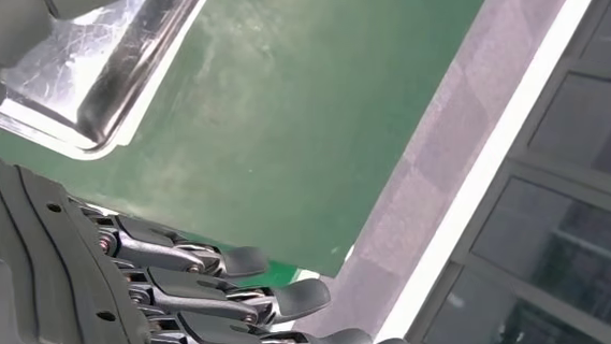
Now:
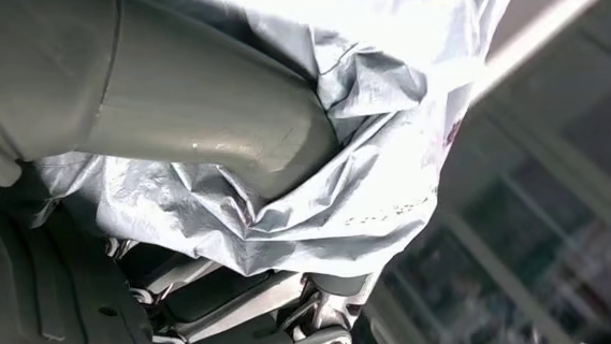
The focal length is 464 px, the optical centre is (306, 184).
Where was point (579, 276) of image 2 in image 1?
out of view
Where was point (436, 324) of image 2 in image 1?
out of view
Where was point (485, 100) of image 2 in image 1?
[506, 164]
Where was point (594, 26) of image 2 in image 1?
[578, 65]
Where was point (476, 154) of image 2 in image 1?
[517, 217]
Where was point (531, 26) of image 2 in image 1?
[518, 83]
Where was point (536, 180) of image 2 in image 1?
[590, 222]
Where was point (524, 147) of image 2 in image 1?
[563, 195]
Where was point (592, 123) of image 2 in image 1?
out of view
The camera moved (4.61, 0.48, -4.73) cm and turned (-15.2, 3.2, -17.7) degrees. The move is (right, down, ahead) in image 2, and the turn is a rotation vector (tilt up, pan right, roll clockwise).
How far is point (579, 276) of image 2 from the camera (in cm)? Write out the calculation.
Same point in image 1: out of view, so can't triangulate
Depth by eye ≈ 244.4 cm
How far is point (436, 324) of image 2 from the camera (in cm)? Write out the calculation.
Same point in image 1: out of view, so can't triangulate
Depth by eye ≈ 264.1 cm
